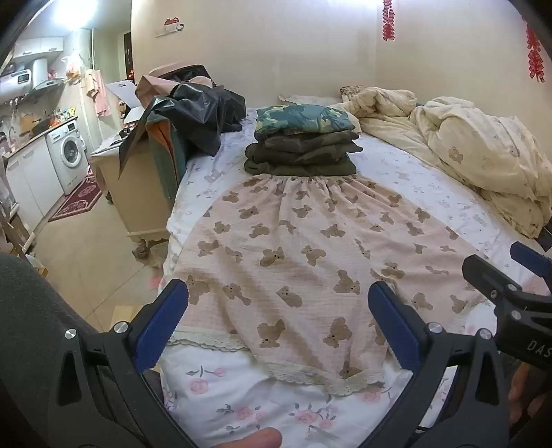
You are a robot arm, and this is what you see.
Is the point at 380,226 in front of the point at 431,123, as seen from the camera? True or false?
True

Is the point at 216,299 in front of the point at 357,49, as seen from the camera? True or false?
True

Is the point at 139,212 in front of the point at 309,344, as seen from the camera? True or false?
False

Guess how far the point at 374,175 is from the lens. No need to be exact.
Approximately 63cm

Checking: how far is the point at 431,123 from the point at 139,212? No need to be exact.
Approximately 151cm

